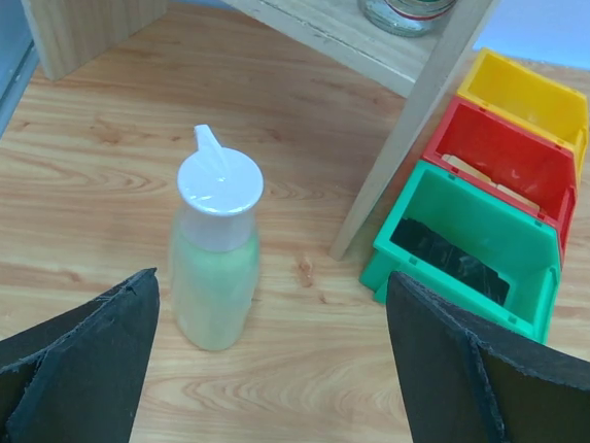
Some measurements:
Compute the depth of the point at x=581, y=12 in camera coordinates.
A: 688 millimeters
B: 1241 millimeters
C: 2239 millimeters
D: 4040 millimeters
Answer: A
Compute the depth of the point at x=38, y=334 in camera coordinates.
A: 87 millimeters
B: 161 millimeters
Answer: A
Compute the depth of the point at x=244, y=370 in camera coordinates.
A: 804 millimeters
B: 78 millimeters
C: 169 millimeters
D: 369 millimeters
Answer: D
